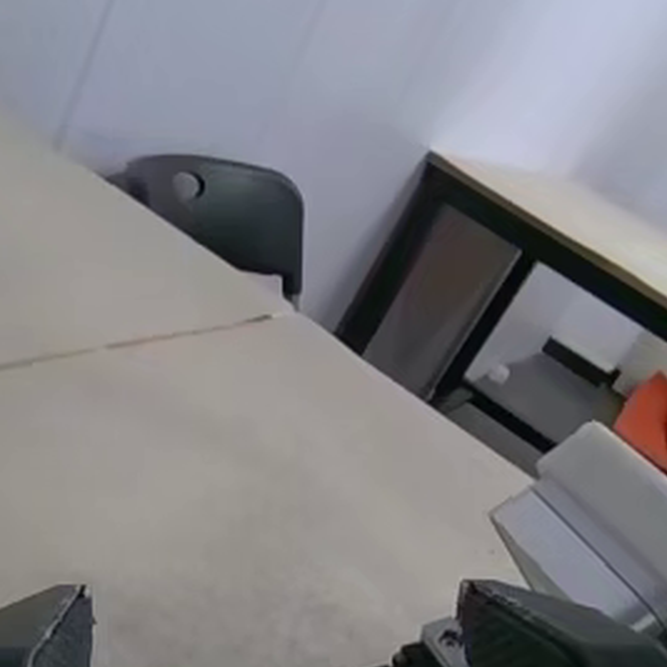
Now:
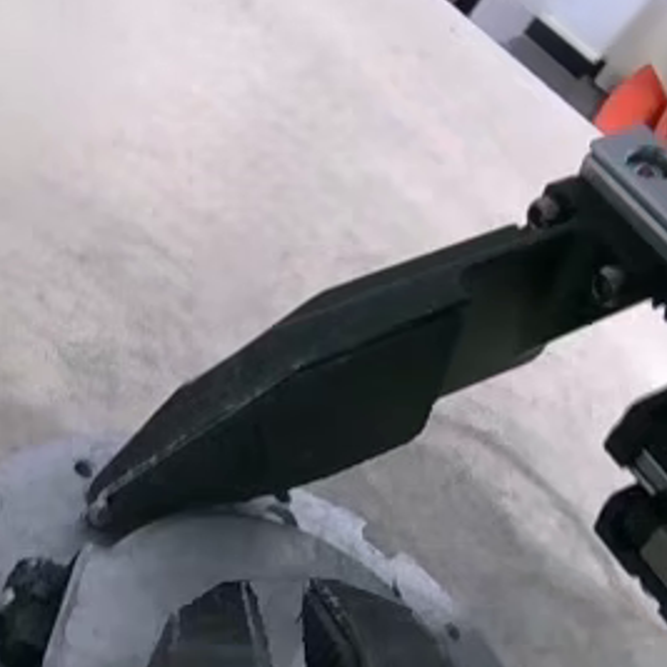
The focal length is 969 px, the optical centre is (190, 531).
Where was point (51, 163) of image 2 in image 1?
[97, 561]
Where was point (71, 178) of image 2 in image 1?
[110, 571]
